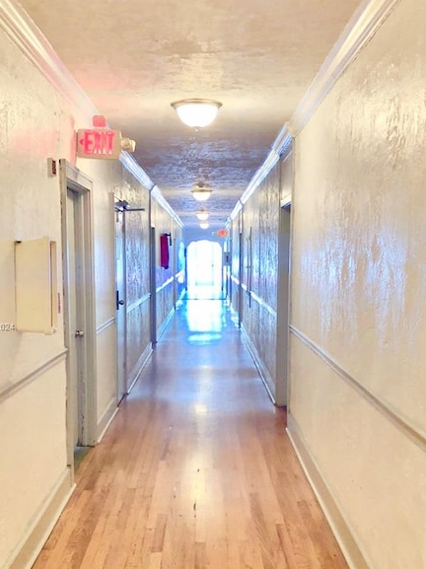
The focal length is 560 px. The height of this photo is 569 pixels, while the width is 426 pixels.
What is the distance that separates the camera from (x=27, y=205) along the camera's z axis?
2.76m

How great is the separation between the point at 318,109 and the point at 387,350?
2010 mm

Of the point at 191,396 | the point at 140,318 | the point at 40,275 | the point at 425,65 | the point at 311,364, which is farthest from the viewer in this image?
the point at 140,318

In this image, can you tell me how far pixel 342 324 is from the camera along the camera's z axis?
9.80 ft

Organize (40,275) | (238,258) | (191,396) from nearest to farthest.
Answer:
1. (40,275)
2. (191,396)
3. (238,258)

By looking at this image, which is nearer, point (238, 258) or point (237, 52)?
point (237, 52)

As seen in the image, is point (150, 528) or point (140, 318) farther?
point (140, 318)

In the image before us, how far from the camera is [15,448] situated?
249 centimetres

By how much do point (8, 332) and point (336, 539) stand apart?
195 cm

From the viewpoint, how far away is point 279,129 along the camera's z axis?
16.3ft

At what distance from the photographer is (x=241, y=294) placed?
38.7ft

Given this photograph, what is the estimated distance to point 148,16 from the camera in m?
2.61

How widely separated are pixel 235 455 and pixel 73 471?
1.21 metres

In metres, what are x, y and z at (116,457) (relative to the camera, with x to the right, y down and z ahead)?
(-0.72, 1.29, 4.10)

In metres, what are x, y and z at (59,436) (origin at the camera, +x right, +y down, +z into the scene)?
(-0.93, 0.92, 3.31)

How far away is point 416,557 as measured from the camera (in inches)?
72.2

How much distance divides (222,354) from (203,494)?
5006mm

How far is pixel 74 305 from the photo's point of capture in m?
4.10

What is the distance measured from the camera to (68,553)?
8.91 feet

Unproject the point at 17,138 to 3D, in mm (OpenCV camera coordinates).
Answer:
(-907, -671, 2635)

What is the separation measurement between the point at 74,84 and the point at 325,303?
2.05 metres

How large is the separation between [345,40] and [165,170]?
4.57 m

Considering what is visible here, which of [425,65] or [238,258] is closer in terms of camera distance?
[425,65]
